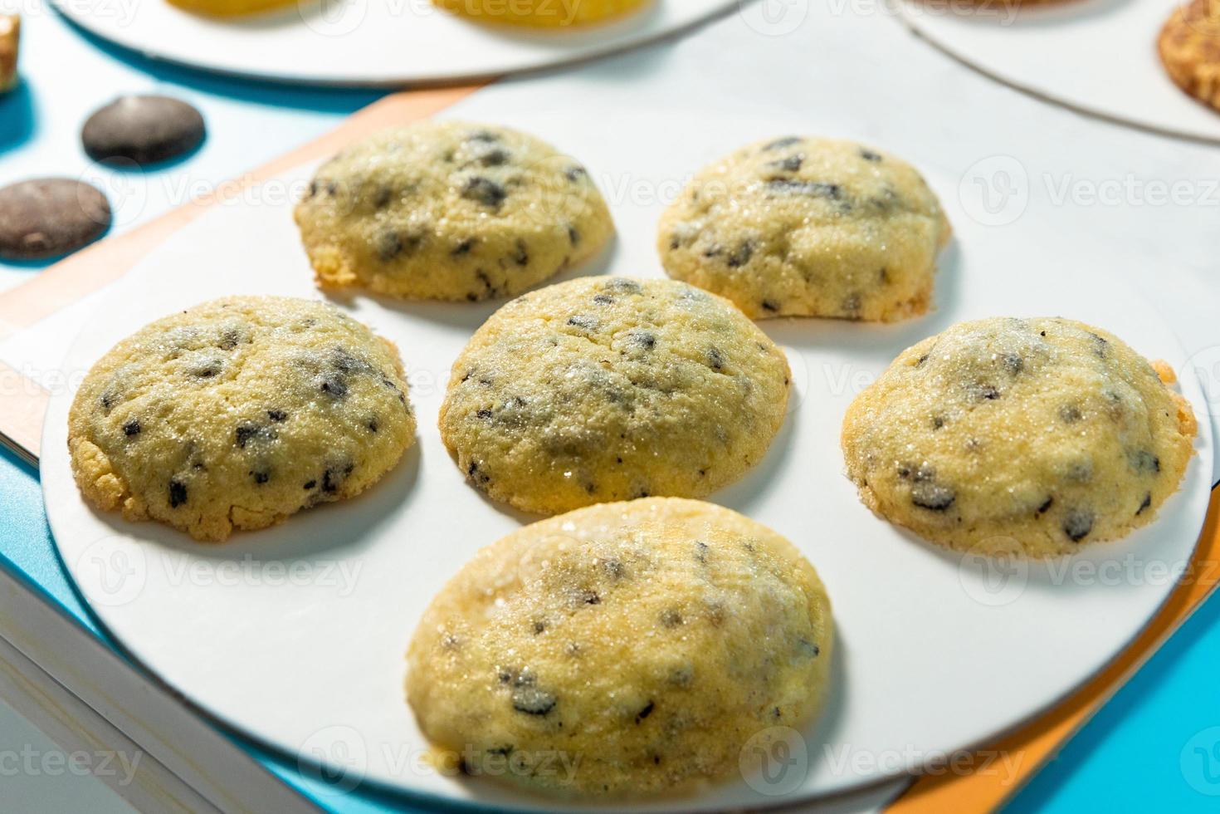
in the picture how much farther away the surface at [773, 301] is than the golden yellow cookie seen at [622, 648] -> Approximately 0.076 m.
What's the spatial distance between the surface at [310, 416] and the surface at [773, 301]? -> ~0.091 m
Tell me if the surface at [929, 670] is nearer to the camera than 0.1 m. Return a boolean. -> False
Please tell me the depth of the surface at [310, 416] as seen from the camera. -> Depth: 0.306 m.
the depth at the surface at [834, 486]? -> That's 0.308 m.
